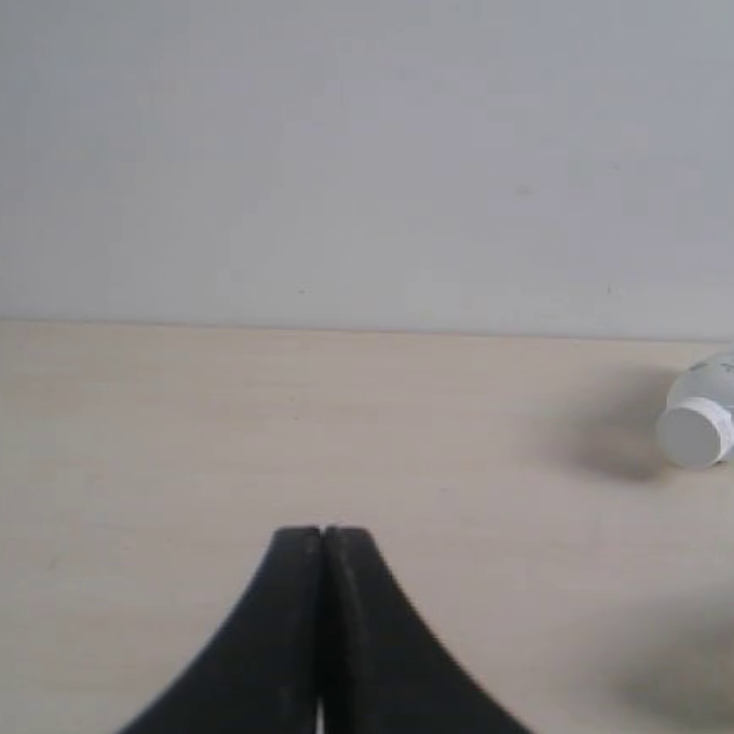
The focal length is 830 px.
The arm's lateral step to align the jaws with the bottle at (726, 404) is 24 cm right.
The side-to-side move that centers the gripper on the white cap at (697, 433) is 22 cm right.
The axial distance from the jaws to the white cap at (697, 433) is 34 cm.
